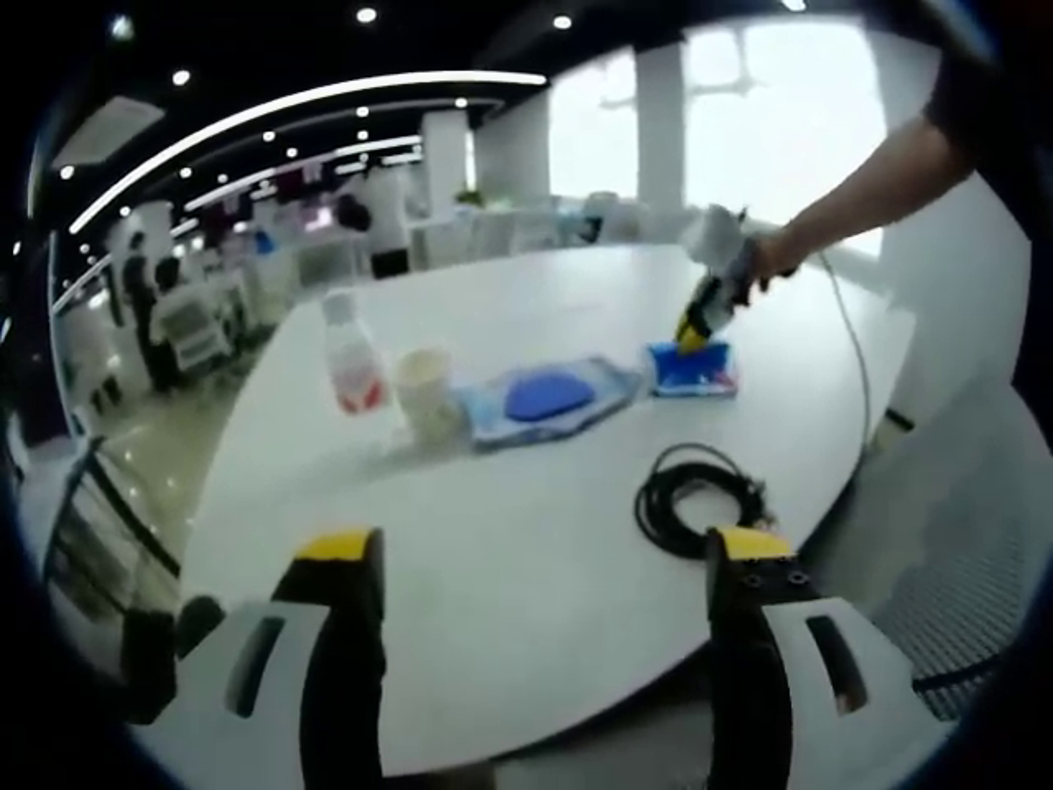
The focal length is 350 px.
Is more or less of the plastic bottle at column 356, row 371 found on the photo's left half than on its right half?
more
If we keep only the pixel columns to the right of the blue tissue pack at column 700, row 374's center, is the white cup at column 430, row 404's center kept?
no
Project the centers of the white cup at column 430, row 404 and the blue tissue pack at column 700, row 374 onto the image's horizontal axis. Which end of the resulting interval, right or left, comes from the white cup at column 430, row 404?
left
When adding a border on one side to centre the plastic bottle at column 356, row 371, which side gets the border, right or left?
left
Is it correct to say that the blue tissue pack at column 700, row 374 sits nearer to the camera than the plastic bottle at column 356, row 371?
no
